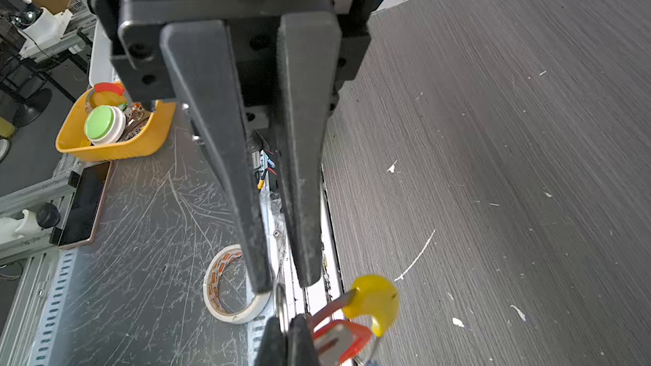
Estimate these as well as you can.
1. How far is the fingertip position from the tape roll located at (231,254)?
383 mm
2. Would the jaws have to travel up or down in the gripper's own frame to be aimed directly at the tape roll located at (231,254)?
down
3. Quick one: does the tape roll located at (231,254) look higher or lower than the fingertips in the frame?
higher
